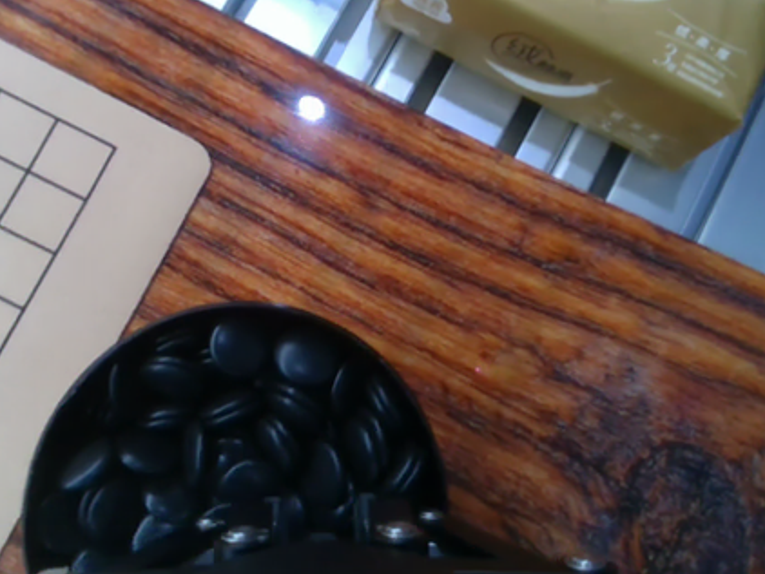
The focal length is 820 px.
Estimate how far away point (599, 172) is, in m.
0.33
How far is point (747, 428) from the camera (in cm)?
31.6
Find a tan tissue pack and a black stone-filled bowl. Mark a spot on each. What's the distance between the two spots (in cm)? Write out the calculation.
Tan tissue pack: pixel (629, 46), depth ≈ 27.4 cm
Black stone-filled bowl: pixel (240, 408), depth ≈ 26.0 cm
Difference across the image ≈ 17.5 cm
Depth difference = 27.4 − 26.0 = 1.4 cm
Distance = √(difference across the image² + depth difference²) = √(17.5² + 1.4²) = 17.6 cm
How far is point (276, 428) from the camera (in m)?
0.26
